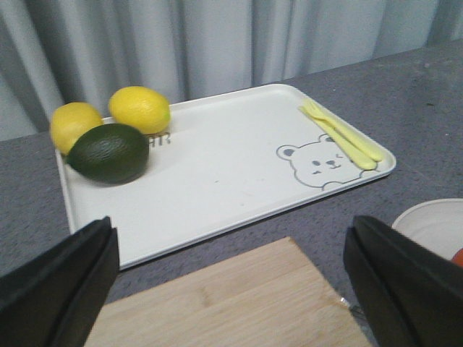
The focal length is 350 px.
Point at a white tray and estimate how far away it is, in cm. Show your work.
Pixel: (221, 173)
Edges: (68, 215), (317, 126)
Apparent size = √((317 - 68)² + (215 - 126)²) = 264 px
Real size ≈ 34.2 cm
Distance = focal length × real size / apparent size = 350 × 34.2 / 264 = 45.3 cm
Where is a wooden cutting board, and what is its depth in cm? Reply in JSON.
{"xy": [264, 296], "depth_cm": 28.1}
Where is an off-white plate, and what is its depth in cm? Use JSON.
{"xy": [432, 223], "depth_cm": 35.4}
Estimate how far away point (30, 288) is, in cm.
6.7
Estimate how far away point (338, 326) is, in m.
0.263
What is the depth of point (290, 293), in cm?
28.4
